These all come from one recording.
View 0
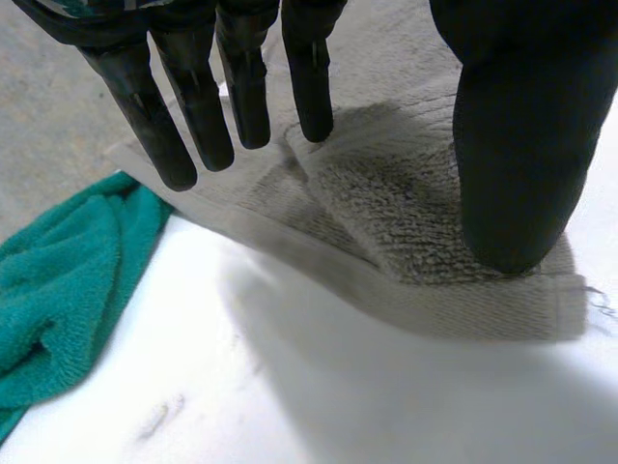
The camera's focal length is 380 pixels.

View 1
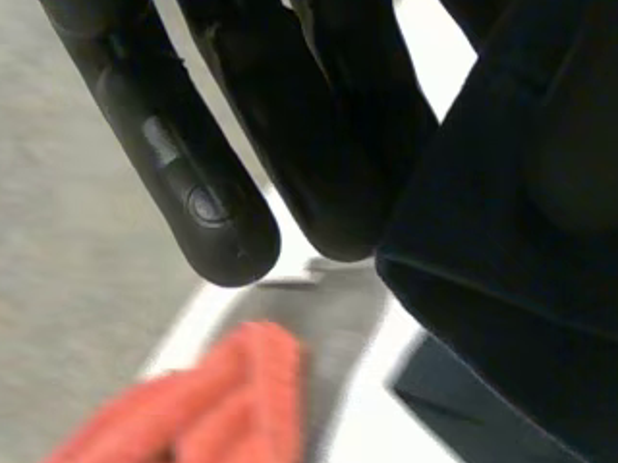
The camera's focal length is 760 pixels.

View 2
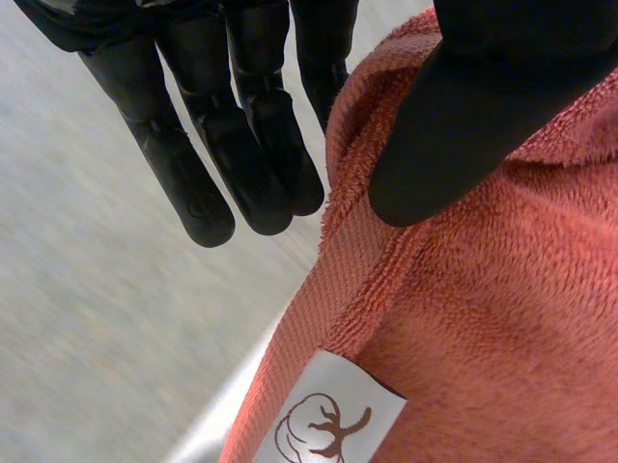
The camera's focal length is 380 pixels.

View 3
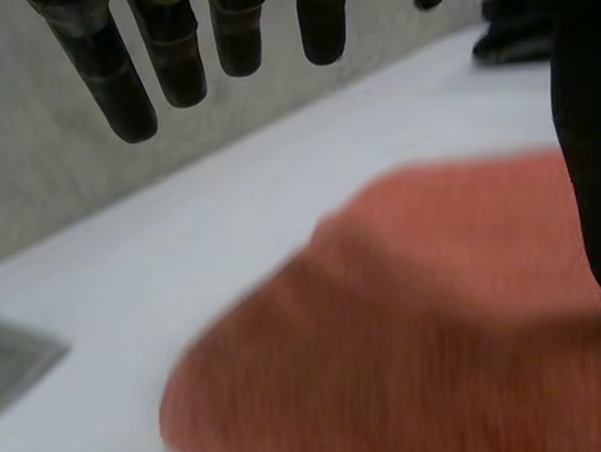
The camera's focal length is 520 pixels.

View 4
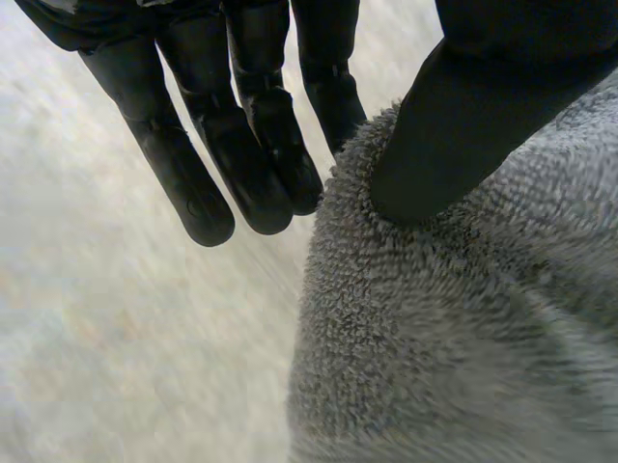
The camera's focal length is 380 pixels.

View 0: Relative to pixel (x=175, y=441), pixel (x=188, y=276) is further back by 0.087m.
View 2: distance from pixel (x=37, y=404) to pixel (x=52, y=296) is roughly 0.141m
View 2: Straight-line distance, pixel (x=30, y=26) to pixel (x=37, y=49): 0.029m.
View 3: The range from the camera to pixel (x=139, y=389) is 0.265m.
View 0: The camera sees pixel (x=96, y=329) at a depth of 0.219m.
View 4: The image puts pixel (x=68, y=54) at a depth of 0.680m.
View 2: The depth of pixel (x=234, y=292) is 0.605m.
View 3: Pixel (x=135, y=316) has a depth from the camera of 0.343m.
